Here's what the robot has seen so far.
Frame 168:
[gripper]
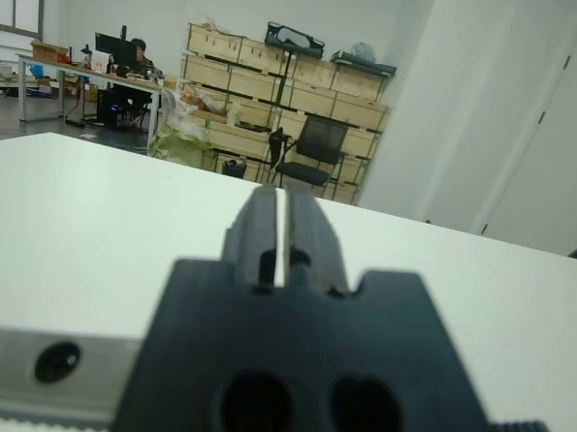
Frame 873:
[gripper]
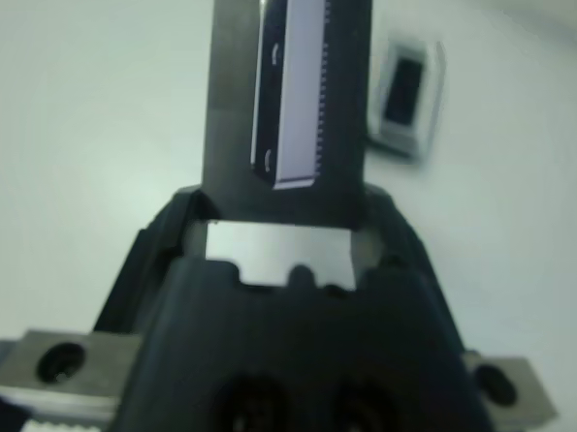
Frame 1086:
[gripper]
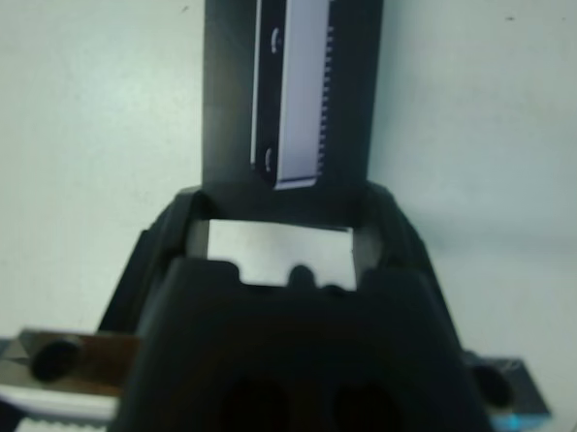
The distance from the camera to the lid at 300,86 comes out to 0.09 meters.
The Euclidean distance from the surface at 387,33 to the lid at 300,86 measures 0.06 meters.
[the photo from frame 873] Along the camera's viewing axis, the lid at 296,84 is 0.10 meters out.
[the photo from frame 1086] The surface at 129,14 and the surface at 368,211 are 0.15 meters apart.
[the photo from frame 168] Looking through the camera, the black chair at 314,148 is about 2.48 meters away.
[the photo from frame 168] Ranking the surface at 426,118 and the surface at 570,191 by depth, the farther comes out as the surface at 426,118.
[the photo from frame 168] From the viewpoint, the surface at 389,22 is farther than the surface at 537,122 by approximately 0.47 meters.
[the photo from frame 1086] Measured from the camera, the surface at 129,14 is 0.13 meters away.
